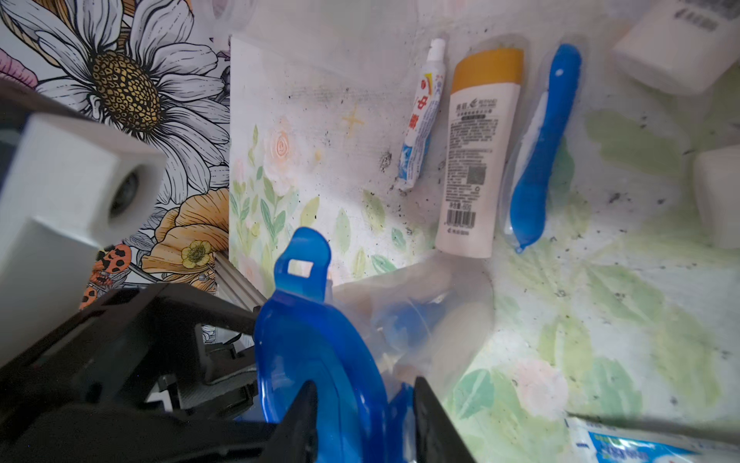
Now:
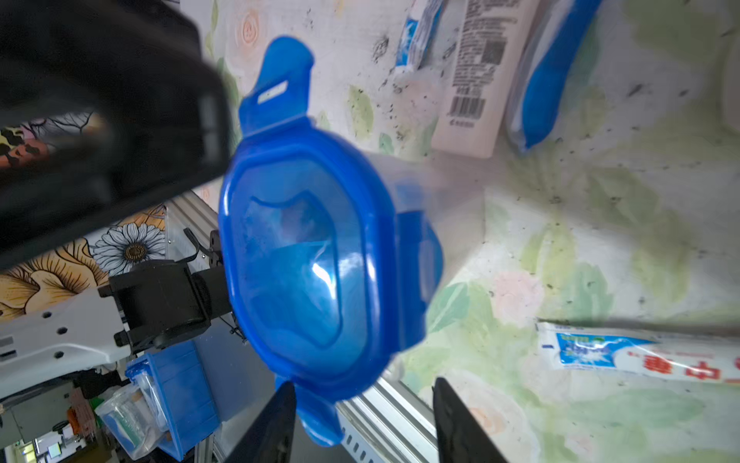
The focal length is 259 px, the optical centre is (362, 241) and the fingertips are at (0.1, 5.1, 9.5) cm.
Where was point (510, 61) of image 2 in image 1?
[492, 180]
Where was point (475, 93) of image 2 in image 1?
[466, 208]
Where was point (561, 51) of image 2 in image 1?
[536, 170]
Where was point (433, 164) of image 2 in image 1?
[441, 258]
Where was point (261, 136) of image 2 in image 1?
[289, 296]
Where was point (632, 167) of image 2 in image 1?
[629, 266]
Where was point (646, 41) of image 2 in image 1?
[613, 157]
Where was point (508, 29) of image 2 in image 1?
[485, 157]
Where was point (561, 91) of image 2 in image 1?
[545, 200]
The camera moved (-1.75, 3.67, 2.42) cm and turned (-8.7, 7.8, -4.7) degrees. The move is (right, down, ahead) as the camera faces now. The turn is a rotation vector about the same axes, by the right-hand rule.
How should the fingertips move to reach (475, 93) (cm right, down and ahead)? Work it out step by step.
In image 1: (466, 208)
Lens distortion: small, but non-square pixels can throw off triangulation
Estimated depth ≈ 14.8 cm
Right of the camera ≈ 6.5 cm
Down from the camera ≈ -7.9 cm
Offset = (right, down, depth) − fingertips = (6.5, -7.9, 14.8) − (0.1, 5.1, 9.5) = (6.4, -13.0, 5.3) cm
Between the fingers? no
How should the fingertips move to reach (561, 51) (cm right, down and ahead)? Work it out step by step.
In image 1: (536, 170)
Lens distortion: small
Without the rotation = (536, 170) rotated by (8.7, -7.8, 4.7) degrees = (502, 146)
Disparity in y = 146 − 51 = 95 px
Pixels from centre = 146 − 241 = -95 px
Depth = (focal length × move down − pixels from centre × move ahead) ÷ disparity = (259 × 3.67 − (-95) × 2.42) ÷ 95 = (950.53 − (-229.9)) ÷ 95 = 1180.43 ÷ 95 = 12.4 cm
Right of the camera ≈ 9.5 cm
Down from the camera ≈ -8.5 cm
Offset = (right, down, depth) − fingertips = (9.5, -8.5, 12.4) − (0.1, 5.1, 9.5) = (9.4, -13.6, 2.9) cm
Between the fingers? no
